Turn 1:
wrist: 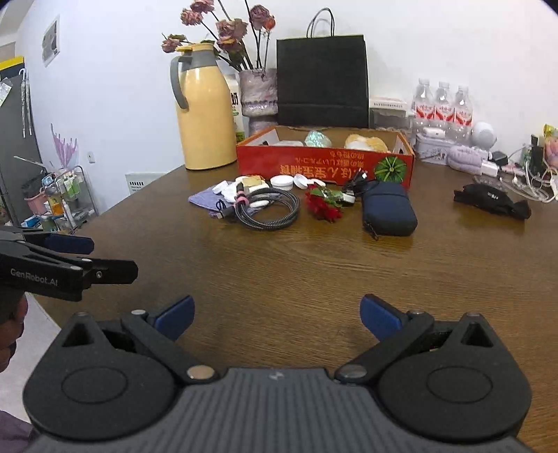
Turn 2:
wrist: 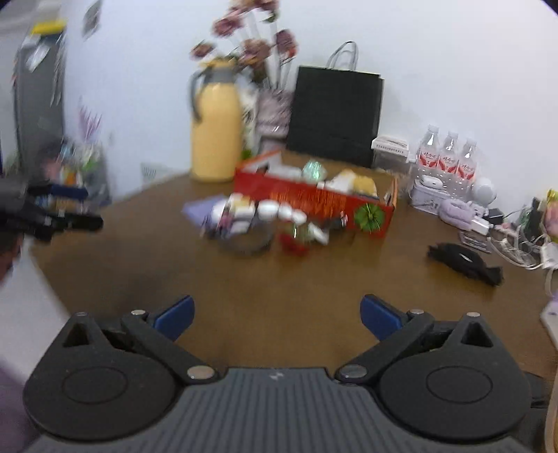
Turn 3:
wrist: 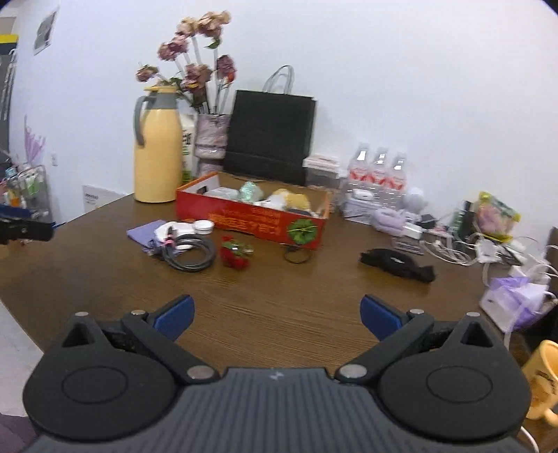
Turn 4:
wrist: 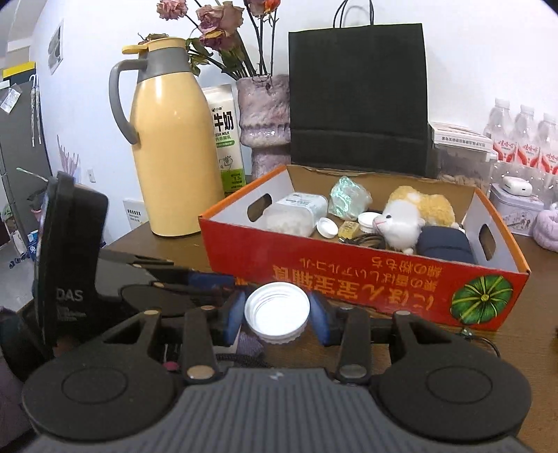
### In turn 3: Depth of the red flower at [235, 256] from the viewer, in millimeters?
I'd estimate 409 millimetres.

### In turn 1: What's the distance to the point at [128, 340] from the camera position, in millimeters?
It's 72 millimetres away.

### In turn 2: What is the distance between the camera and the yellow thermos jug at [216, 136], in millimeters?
Approximately 585 millimetres.

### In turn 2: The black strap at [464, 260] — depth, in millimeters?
That's 368 millimetres.

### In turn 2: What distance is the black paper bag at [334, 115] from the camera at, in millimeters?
About 643 millimetres.

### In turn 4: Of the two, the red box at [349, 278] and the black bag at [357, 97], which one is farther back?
The black bag is farther.

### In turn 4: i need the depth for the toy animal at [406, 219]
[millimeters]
Approximately 282 millimetres.

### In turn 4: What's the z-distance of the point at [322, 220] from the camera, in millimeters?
346 millimetres.

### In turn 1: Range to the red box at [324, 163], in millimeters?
Around 433 millimetres.

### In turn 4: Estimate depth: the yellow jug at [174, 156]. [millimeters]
That's 331 millimetres.

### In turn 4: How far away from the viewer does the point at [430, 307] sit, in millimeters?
Approximately 190 millimetres.

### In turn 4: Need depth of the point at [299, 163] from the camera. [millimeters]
I'd say 486 millimetres.

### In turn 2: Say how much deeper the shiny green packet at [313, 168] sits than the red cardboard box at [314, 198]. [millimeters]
Close to 152 millimetres.

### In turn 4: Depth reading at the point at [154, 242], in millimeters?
The camera is 376 millimetres from the point at [154, 242].

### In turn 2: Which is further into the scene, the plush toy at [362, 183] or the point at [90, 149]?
The point at [90, 149] is deeper.

